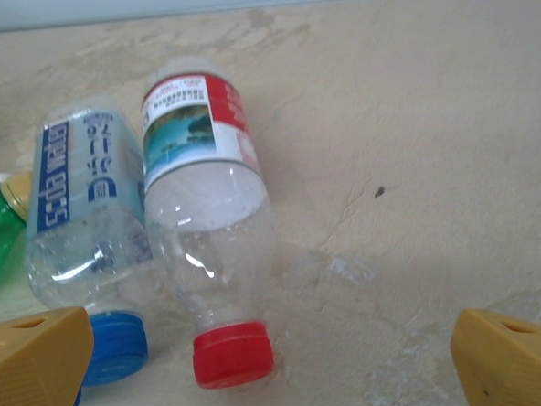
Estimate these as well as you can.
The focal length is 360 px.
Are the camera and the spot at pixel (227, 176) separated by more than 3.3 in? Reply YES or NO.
YES.

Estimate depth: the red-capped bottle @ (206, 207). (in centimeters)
Close to 16.2 cm.

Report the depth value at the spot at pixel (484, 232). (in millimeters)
The depth is 189 mm.

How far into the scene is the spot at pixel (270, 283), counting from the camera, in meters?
The camera is 0.191 m from the spot at pixel (270, 283).

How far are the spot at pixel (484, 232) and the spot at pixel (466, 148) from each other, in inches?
Approximately 2.4 in.

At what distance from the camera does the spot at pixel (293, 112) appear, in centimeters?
Roughly 27.0 cm from the viewpoint.

